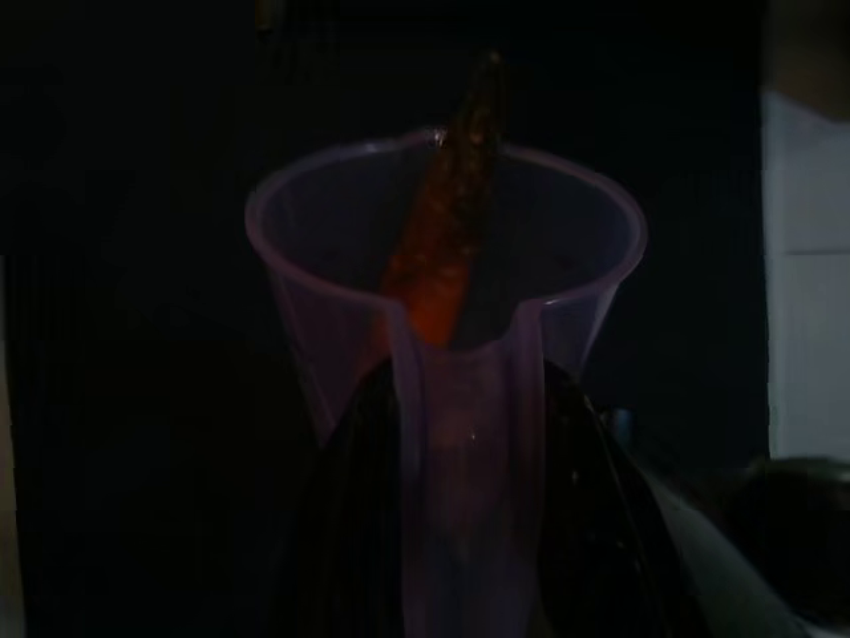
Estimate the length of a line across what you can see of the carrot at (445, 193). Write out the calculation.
Real size ≈ 2.0 cm
Edges: (421, 186), (485, 205)
Apparent size = √((485 - 421)² + (205 - 186)²) = 67 px
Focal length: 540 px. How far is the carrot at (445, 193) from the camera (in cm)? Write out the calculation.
Distance from the camera = focal length · real size / apparent size = 540 · 2.0 / 67 = 16.1 cm
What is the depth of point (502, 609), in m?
0.089
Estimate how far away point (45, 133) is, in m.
0.460
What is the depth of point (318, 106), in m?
0.497
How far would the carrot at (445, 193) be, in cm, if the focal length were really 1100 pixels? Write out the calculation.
Distance from the camera = focal length · real size / apparent size = 1100 · 2.0 / 67 = 32.8 cm
